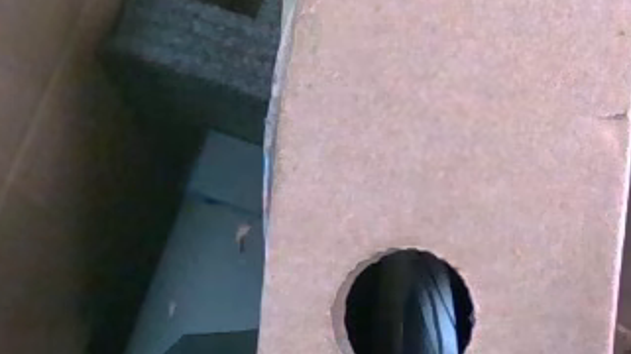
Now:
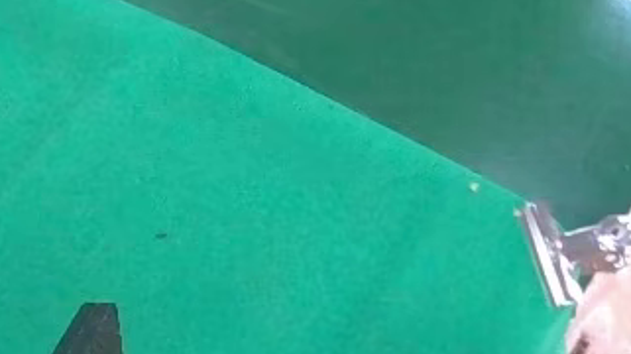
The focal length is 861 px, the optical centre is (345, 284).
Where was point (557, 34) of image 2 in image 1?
out of view
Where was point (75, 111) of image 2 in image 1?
out of view
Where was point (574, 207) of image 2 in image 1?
out of view
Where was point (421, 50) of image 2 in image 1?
out of view
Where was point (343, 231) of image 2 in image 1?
out of view
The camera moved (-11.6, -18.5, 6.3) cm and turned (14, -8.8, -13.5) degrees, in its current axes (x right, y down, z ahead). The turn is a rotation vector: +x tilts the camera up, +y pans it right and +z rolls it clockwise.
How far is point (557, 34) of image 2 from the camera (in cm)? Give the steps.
Same point in image 1: out of view, so can't triangulate
Estimated depth: about 59.1 cm
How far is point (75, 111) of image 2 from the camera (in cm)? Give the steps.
Same point in image 1: out of view, so can't triangulate
Estimated depth: about 61.6 cm
